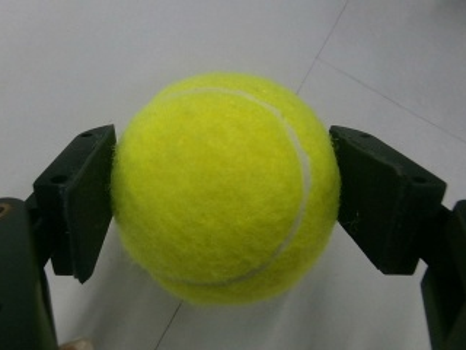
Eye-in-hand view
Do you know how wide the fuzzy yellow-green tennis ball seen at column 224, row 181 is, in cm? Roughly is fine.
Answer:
7 cm
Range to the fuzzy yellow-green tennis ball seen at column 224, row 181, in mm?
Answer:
78 mm
